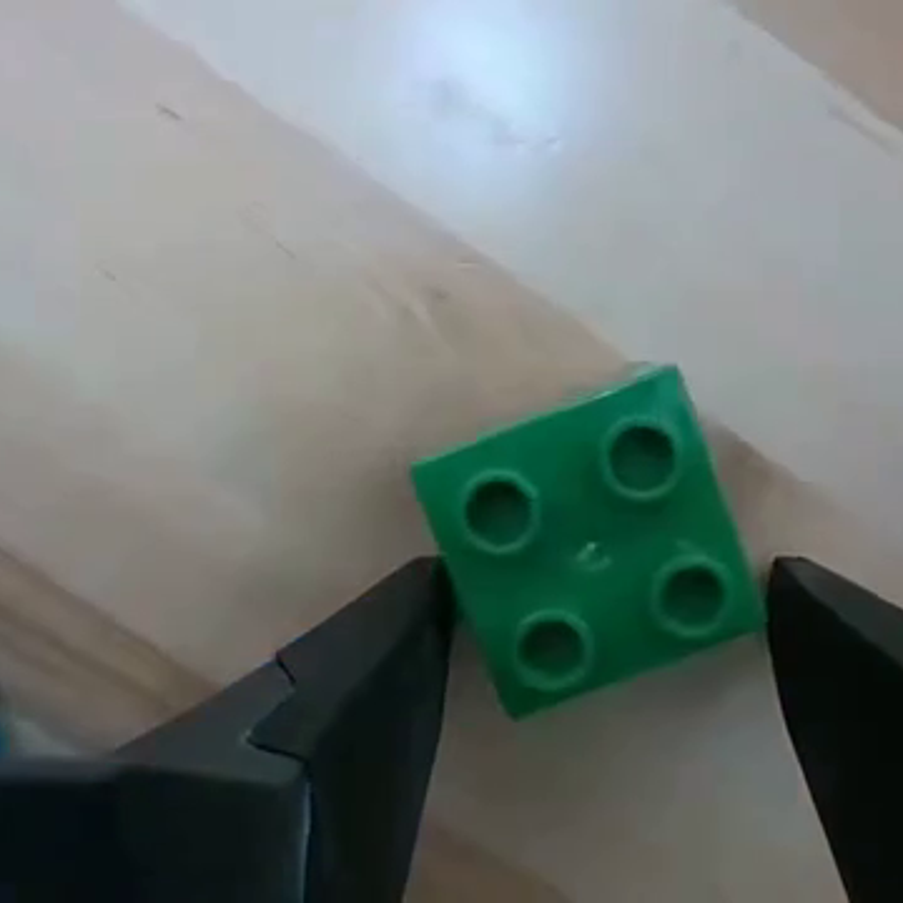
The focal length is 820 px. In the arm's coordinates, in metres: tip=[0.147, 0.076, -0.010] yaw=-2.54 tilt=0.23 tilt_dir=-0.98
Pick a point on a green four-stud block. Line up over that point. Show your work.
Green four-stud block: pixel (590, 570)
Where the gripper would land: (608, 590)
Offset right in the picture ~ -0.003 m
Offset up in the picture ~ 0.007 m
Picture right, in the arm's axes = (cos(yaw), sin(yaw)) = (cos(-2.54), sin(-2.54)) = (-0.824, -0.566)
Picture up, in the arm's axes = (-sin(yaw), cos(yaw)) = (0.566, -0.824)
Move = offset right * picture right + offset up * picture up = -0.003 * (-0.824, -0.566) + 0.007 * (0.566, -0.824) = (0.006, -0.004) m
Target = tip + move = (0.147, 0.076) + (0.006, -0.004) = (0.153, 0.072) m
Distance to move = sqrt(0.006**2 + (-0.004)**2) = 0.007 m
Lined up already (within 0.02 m)? 0.007 < 0.02, so yes
